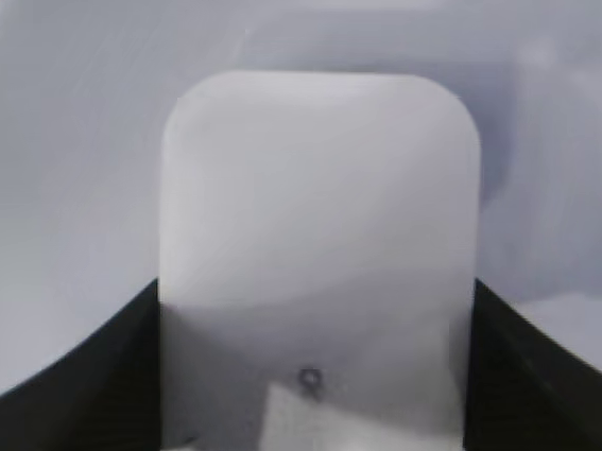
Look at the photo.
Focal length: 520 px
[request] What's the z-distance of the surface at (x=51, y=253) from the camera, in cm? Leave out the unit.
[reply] 13.6
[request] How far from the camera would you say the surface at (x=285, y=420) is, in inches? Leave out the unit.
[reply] 4.0
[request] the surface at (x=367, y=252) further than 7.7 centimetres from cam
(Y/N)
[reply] Y
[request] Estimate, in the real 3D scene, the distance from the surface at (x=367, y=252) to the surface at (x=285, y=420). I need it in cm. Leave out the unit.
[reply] 3.6
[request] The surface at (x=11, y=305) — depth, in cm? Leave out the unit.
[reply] 14.0
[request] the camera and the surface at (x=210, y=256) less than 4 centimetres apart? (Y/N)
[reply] N
